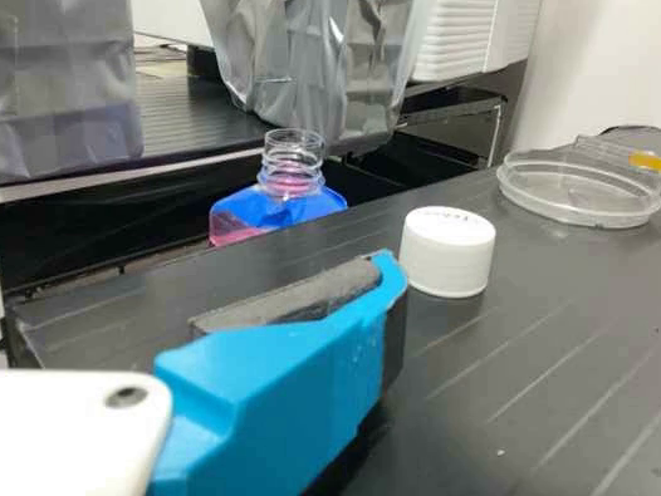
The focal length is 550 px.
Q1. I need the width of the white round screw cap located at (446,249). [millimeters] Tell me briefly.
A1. 39 mm or so.

